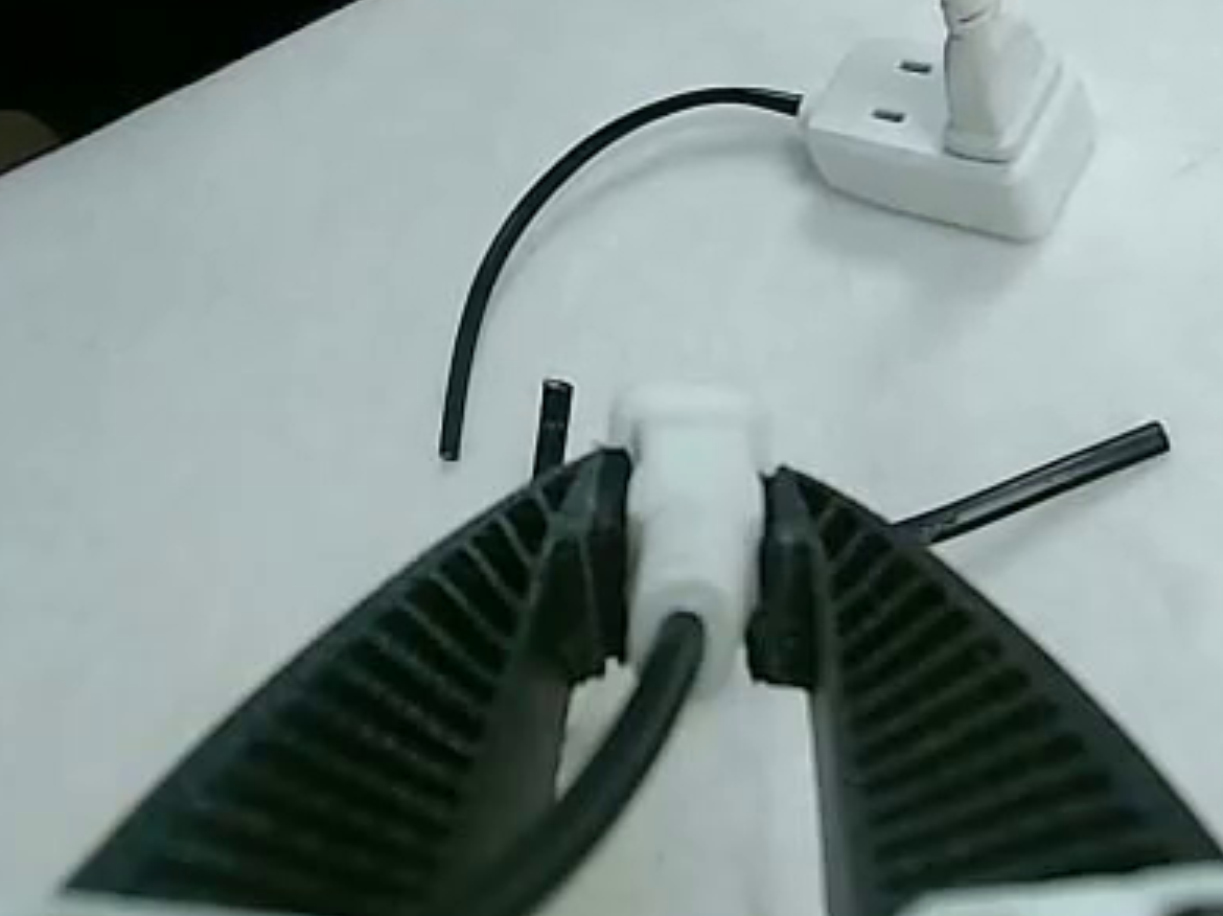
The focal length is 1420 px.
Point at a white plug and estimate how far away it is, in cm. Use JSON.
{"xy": [682, 440], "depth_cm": 14.2}
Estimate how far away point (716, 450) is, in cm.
14.1
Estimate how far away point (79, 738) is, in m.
0.30
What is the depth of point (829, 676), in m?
0.11
